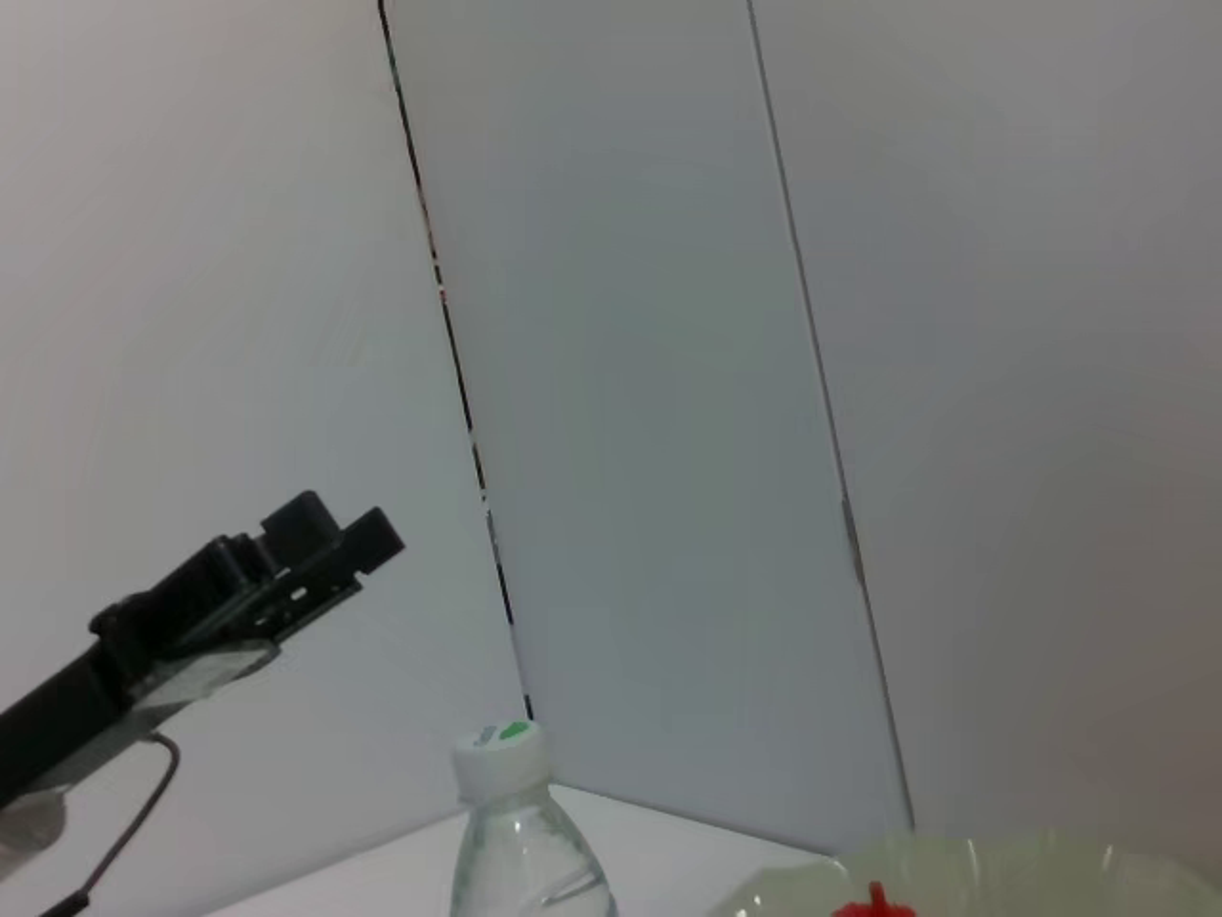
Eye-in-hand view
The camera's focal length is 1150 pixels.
### width check, the bottle cap at (501, 751) vs 5cm: is it wider
Answer yes or no.
no

### Work out how far the bottle cap at (501, 751) is from the camera's viewpoint. Give it in centimetres. Roughly is fine.
39cm

